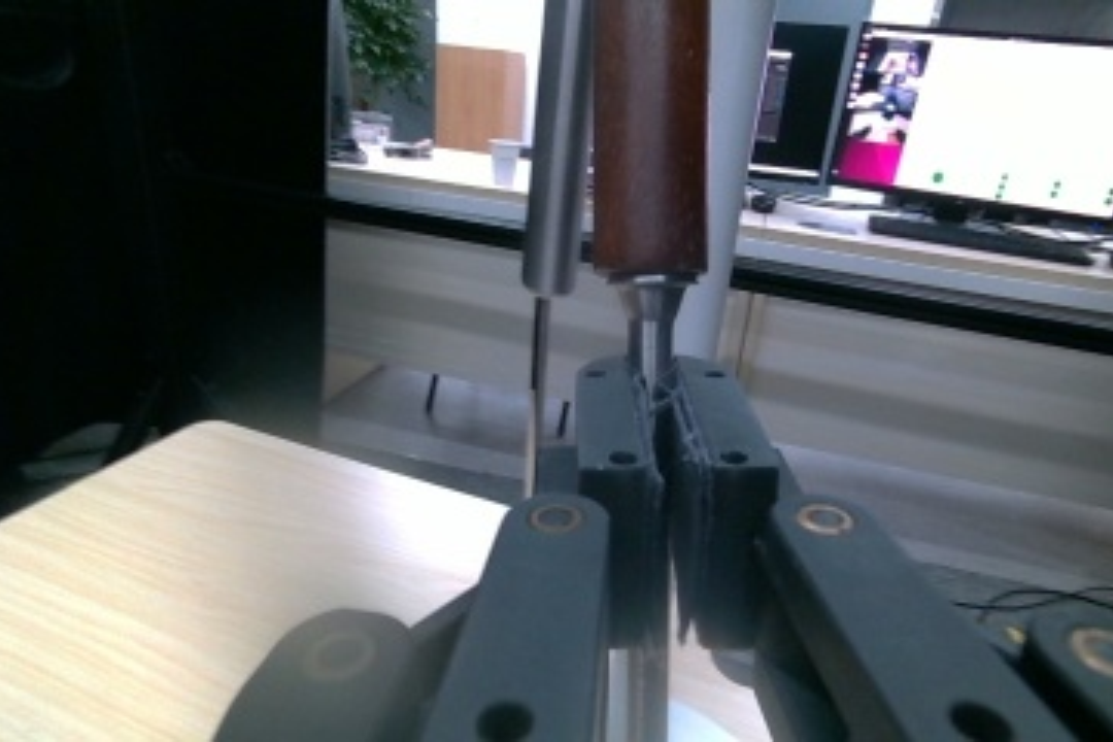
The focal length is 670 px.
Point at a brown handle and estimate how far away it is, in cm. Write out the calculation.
Pixel: (660, 137)
Edges: (595, 139), (706, 139)
Size in the image = 706 - 595 = 111 px
True size: about 1.7 cm
Distance = focal length * true size / size in the image = 670 * 1.7 / 111 = 10.3 cm
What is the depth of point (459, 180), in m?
1.539
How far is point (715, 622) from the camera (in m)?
0.078
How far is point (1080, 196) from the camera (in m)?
1.398
